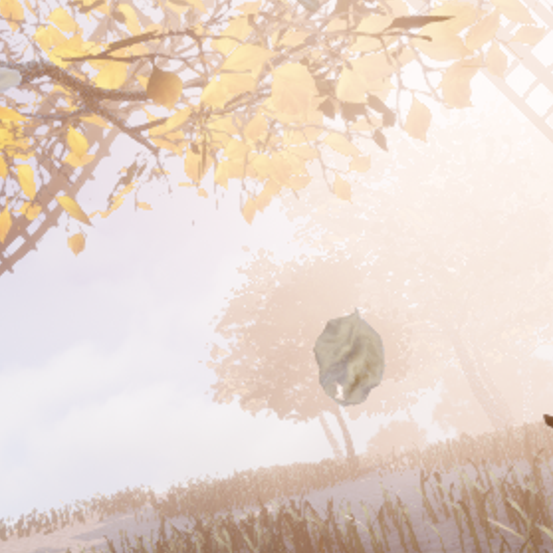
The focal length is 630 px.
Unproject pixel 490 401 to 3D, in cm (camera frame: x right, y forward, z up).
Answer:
(1393, 4179, -848)

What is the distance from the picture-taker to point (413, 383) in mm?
77015

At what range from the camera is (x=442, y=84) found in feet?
21.3

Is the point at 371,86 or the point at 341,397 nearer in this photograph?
the point at 341,397

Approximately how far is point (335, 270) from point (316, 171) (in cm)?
1538

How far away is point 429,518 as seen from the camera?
13.3m

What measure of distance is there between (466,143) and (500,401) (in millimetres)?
19228

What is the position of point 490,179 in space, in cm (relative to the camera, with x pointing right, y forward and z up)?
(1345, 4295, 569)

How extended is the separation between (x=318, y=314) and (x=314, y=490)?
10.1m

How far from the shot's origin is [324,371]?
2.19 meters

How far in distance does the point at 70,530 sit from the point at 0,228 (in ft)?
93.0

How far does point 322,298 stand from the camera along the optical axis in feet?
114

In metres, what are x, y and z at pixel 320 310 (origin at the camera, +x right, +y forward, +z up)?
(2.27, 34.66, -2.08)

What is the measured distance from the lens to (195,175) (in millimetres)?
6717

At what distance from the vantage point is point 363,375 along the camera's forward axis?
7.10 ft

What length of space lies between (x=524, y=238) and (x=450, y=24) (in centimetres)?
3938

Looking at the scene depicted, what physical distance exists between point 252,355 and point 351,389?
47.5 metres

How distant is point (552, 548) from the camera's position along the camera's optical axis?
9.20m

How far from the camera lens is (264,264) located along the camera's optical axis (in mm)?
54340
